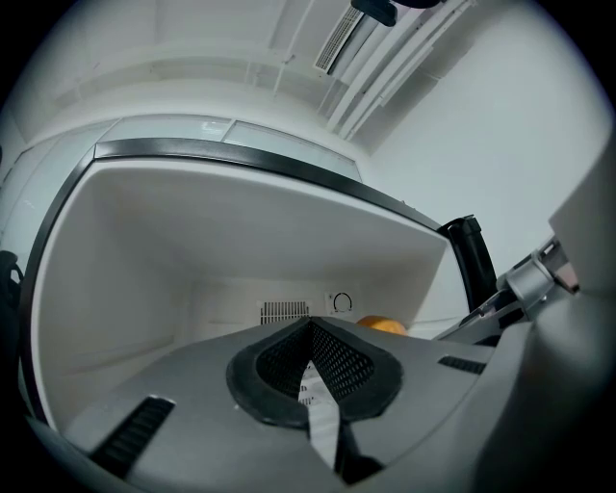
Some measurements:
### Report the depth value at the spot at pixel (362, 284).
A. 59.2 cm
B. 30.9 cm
B

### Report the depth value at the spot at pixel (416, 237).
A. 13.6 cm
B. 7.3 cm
A

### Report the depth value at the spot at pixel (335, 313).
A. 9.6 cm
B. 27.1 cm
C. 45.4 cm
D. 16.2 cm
B

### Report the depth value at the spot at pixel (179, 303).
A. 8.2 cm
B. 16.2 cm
B

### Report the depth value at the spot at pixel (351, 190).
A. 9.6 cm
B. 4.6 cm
A

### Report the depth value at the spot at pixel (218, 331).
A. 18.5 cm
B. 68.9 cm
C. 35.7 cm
A

